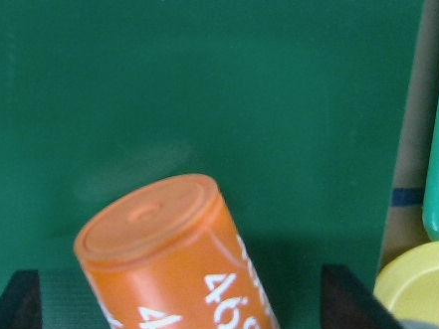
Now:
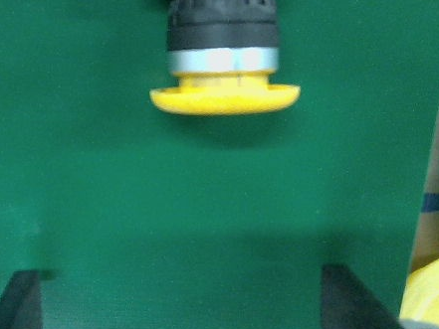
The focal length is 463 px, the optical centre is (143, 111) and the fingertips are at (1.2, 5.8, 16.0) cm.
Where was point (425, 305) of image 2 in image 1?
[397, 294]
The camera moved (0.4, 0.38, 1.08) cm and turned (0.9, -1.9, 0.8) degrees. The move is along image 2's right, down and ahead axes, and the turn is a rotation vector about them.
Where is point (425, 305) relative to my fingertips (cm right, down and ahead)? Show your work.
Same point in image 1: (397, 294)
Lens distortion: small
Corrected for the turn = (397, 294) rotated by (-0.9, 1.9, -0.8) degrees = (422, 302)
Shift in x = 422 - 425 = -3 px, too small to triangulate
Estimated depth ≈ 19.7 cm
Right of the camera = (x - centre x) × depth / focal length = (425 - 143) × 19.7 / 463 = 12.0 cm
Down from the camera = (y - centre y) × depth / focal length = (305 - 111) × 19.7 / 463 = 8.3 cm
Offset = (right, down, depth) - fingertips = (12.0, 8.3, 19.7) - (1.2, 5.8, 16.0) = (10.8, 2.5, 3.7) cm
Between the fingers? no
